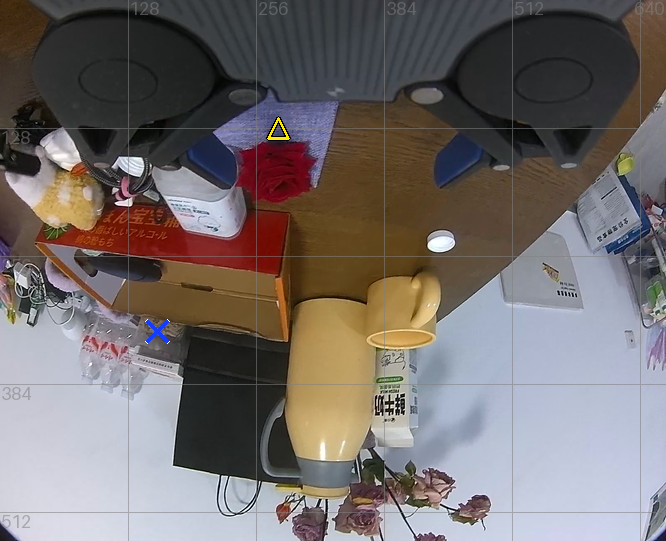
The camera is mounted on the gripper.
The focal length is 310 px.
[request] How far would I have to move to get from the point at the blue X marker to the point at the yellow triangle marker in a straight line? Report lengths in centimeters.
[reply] 51.1 cm
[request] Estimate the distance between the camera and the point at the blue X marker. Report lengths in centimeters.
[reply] 53.5 cm
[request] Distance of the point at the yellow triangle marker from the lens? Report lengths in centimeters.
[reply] 20.4 cm
